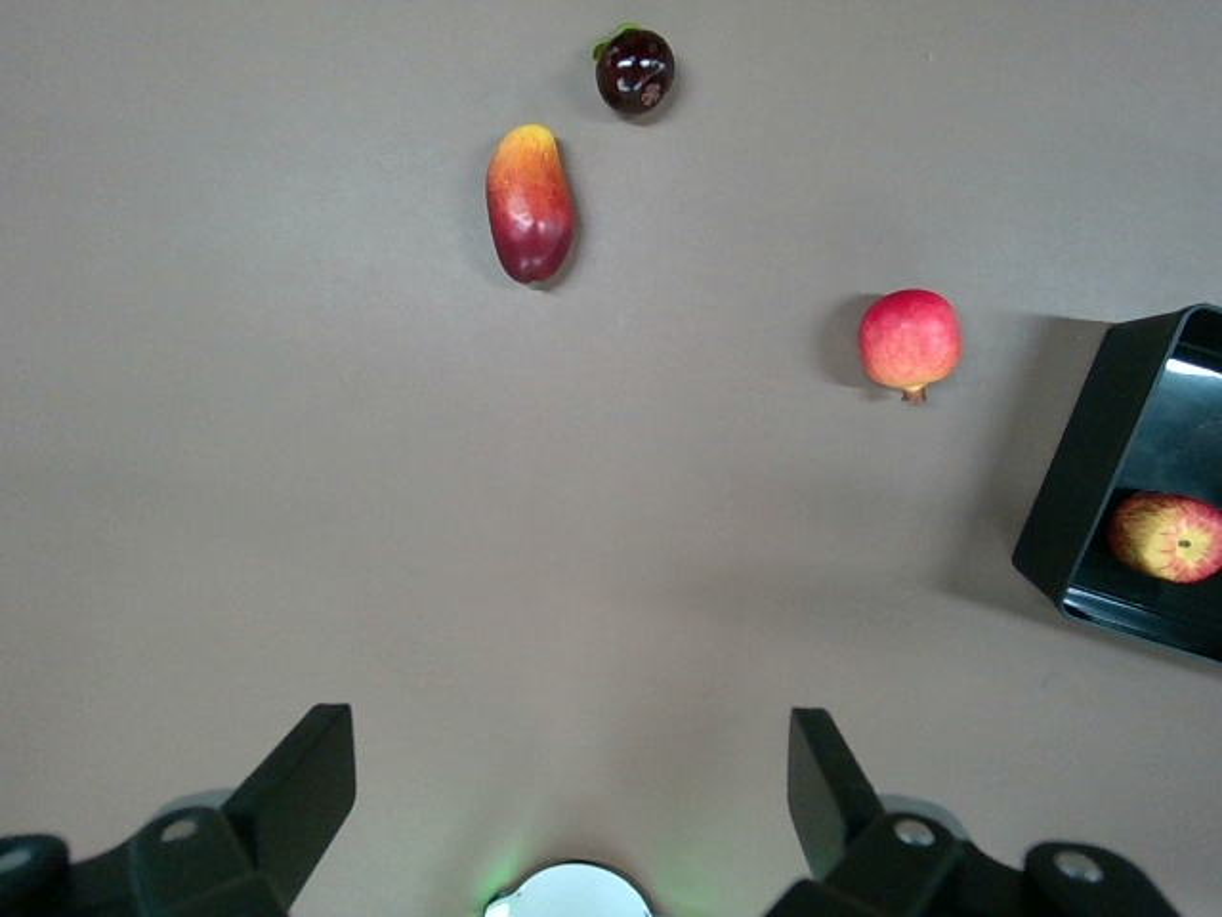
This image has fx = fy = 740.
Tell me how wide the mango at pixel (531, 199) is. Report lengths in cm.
approx. 6.8 centimetres

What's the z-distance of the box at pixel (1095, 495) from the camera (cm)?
approx. 54.2 centimetres

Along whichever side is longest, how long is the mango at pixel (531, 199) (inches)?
approx. 4.7 inches

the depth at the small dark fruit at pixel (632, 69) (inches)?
approx. 21.8 inches

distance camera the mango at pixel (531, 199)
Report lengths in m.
approx. 0.570 metres

